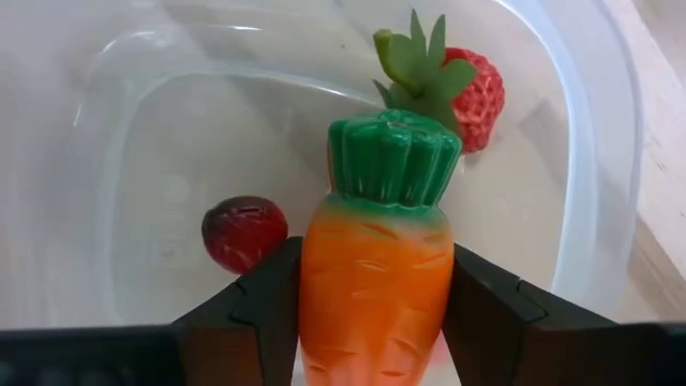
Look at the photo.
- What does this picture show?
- It shows a robot gripper at an orange toy carrot above a clear plastic container with small red fake fruits in it.
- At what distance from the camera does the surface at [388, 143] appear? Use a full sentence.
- In this image, the depth of the surface at [388, 143] is roughly 7.9 cm.
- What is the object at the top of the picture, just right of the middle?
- It is a red toy strawberry with green leaves.
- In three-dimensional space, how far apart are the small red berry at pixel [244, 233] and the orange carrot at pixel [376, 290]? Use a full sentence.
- distance from the small red berry at pixel [244, 233] to the orange carrot at pixel [376, 290] is roughly 5.2 cm
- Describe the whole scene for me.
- A gripper with dark fingers is around a shiny orange toy carrot with a green top. Beneath it is a clear plastic container with a red strawberry-like piece with green leaves and a small, round, dark red fruit-like piece. Part of a pale surface shows outside the container on the right.
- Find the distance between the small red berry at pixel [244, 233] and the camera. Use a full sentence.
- The small red berry at pixel [244, 233] is at a depth of 11.2 cm.
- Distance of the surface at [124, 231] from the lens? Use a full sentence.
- The range from the camera to the surface at [124, 231] is 11.8 cm.
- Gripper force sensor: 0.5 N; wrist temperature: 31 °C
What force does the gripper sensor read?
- 0.5 N
